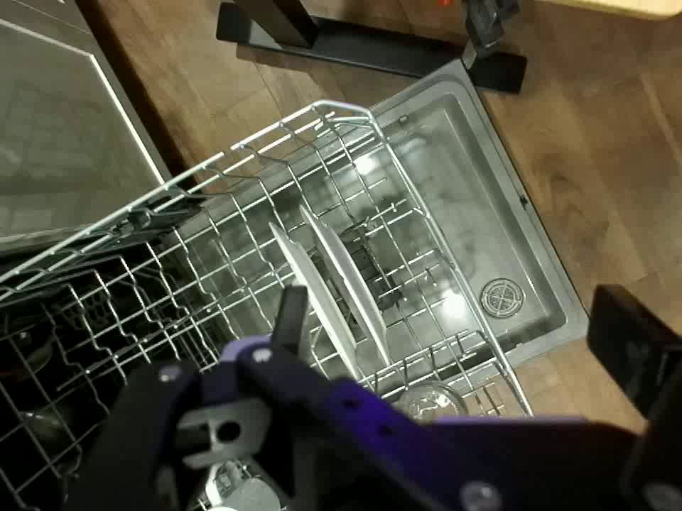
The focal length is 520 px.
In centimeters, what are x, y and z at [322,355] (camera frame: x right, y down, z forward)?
(-2.4, 13.5, 70.1)

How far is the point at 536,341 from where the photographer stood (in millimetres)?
1013

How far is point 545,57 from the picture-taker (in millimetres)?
1142

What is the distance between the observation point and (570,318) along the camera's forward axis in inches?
39.32

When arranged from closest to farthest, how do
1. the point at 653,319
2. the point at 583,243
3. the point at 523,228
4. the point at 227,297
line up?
the point at 653,319
the point at 227,297
the point at 523,228
the point at 583,243

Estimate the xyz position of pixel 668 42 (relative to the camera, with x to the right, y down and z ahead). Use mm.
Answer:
(703, -458, 1101)

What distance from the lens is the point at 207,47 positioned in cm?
123.6

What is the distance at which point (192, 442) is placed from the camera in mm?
111

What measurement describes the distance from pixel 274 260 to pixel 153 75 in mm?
796

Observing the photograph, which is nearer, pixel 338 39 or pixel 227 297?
pixel 227 297

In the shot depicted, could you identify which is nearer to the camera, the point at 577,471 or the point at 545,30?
the point at 577,471

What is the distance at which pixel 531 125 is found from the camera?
1.17m

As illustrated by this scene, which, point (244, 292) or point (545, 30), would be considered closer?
point (244, 292)

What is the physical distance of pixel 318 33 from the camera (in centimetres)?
113.8

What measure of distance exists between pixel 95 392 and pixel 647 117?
1.20m

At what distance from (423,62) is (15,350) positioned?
0.91 metres

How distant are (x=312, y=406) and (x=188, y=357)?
68.3 centimetres

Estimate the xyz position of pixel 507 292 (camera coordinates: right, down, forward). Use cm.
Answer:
(33.6, 7.5, 104.1)

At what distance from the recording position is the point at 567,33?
1.13 metres

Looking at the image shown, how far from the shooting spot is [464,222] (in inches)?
41.22

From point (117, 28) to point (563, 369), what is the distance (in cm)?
133.1

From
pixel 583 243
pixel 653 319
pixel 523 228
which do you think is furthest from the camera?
pixel 583 243

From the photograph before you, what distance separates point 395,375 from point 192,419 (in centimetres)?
60.8
